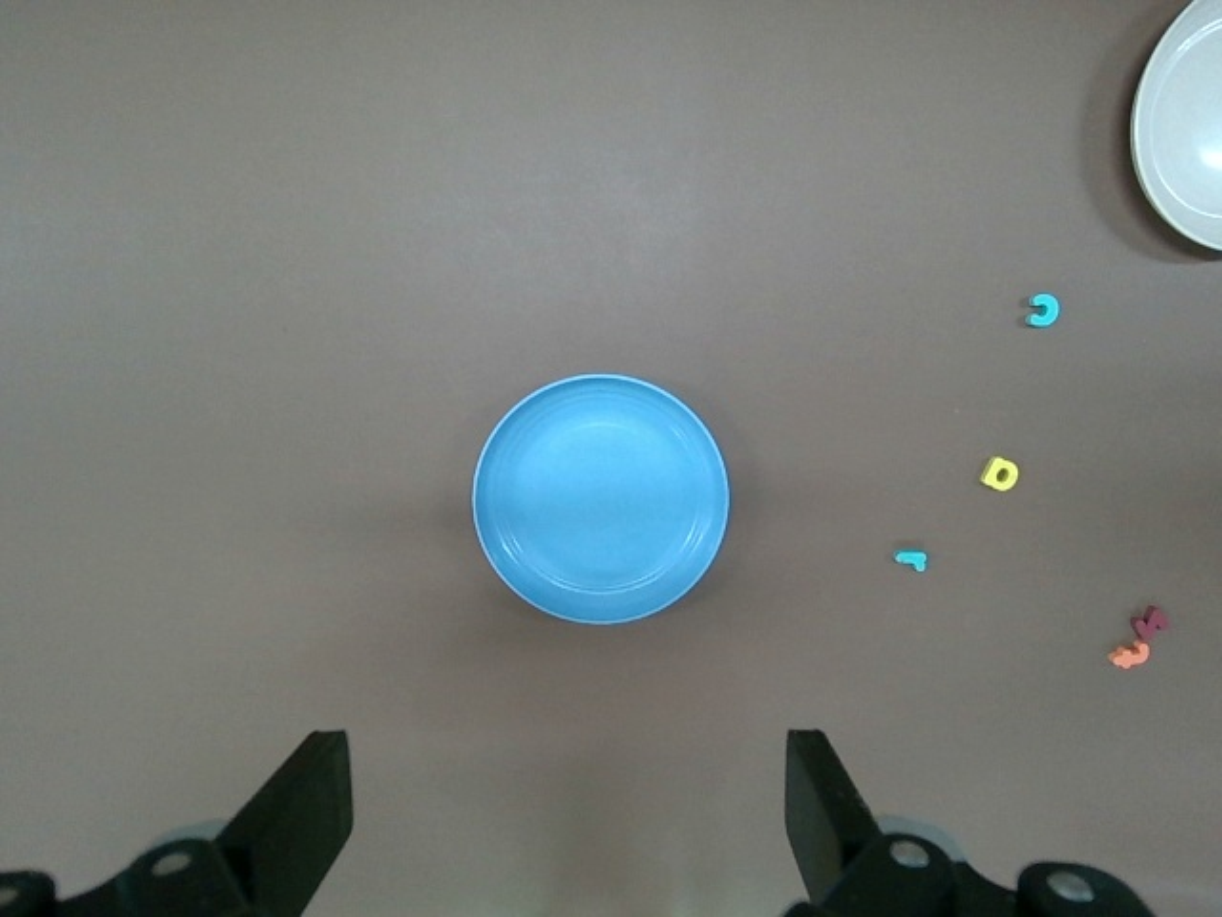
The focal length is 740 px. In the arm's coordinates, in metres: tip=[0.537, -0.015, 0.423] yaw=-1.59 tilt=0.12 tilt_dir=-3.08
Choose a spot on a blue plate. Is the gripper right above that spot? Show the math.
Blue plate: at (600, 501)
Where the gripper would land: (597, 433)
Error right in the picture: about 0.001 m
Error up in the picture: about -0.055 m
Picture right, in the arm's axes = (cos(yaw), sin(yaw)) = (cos(-1.59), sin(-1.59)) = (-0.019, -1.000)
Picture up, in the arm's axes = (-sin(yaw), cos(yaw)) = (1.000, -0.019)
Move = error right * picture right + error up * picture up = 0.001 * (-0.019, -1.000) + (-0.055) * (1.000, -0.019) = (-0.055, 0.000) m
Goal = tip + move = (0.537, -0.015) + (-0.055, 0.000) = (0.482, -0.015) m
Length of the move = sqrt((-0.055)^2 + 0.000^2) = 0.055 m
Lined up (within 0.02 m)? 0.055 >= 0.02, so no
